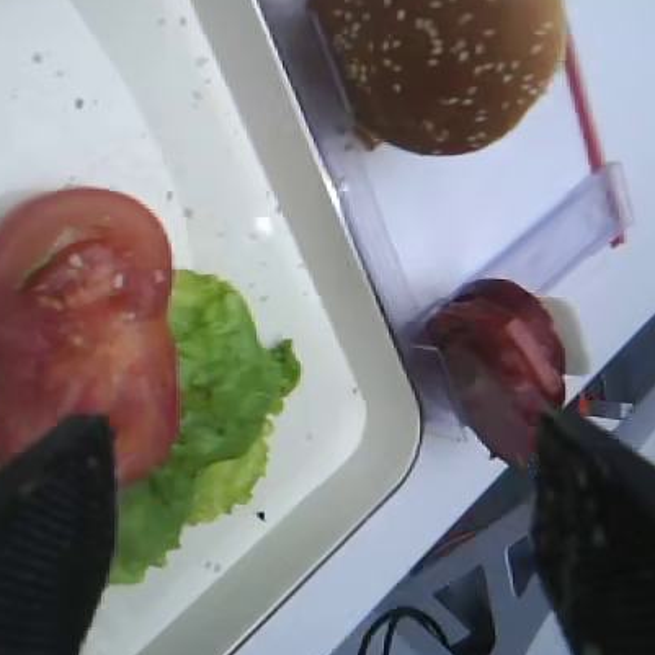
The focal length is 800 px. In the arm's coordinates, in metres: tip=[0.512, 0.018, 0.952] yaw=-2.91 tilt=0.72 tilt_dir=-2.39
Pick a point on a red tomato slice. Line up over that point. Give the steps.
Red tomato slice: pixel (66, 334)
Spot straight below the gripper: (34, 369)
Gap right in the image ≈ 0.011 m
Gap up in the image ≈ 0.010 m
Image right, in the arm's axes = (cos(yaw), sin(yaw)) = (cos(-2.91), sin(-2.91)) = (-0.973, -0.230)
Image up, in the arm's axes = (-sin(yaw), cos(yaw)) = (0.230, -0.973)
Move = gap right × image right + gap up × image up = 0.011 × (-0.973, -0.230) + 0.010 × (0.230, -0.973) = (-0.008, -0.012) m
New position = tip + move = (0.512, 0.018) + (-0.008, -0.012) = (0.504, 0.006) m
Distance to move = √((-0.008)² + (-0.012)²) = 0.014 m
Already lined up (within 0.02 m)? 0.014 < 0.02, so yes
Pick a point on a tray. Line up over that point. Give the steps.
Tray: pixel (48, 61)
Spot straight below the gripper: (34, 369)
Gap right in the image ≈ 0.015 m
Gap up in the image ≈ 0.092 m
Image right, in the arm's axes = (cos(yaw), sin(yaw)) = (cos(-2.91), sin(-2.91)) = (-0.973, -0.230)
Image up, in the arm's axes = (-sin(yaw), cos(yaw)) = (0.230, -0.973)
Move = gap right × image right + gap up × image up = 0.015 × (-0.973, -0.230) + 0.092 × (0.230, -0.973) = (0.007, -0.093) m
New position = tip + move = (0.512, 0.018) + (0.007, -0.093) = (0.519, -0.075) m
Distance to move = √(0.007² + (-0.093)²) = 0.093 m
Already lined up (within 0.02 m)? 0.093 ≥ 0.02, so no
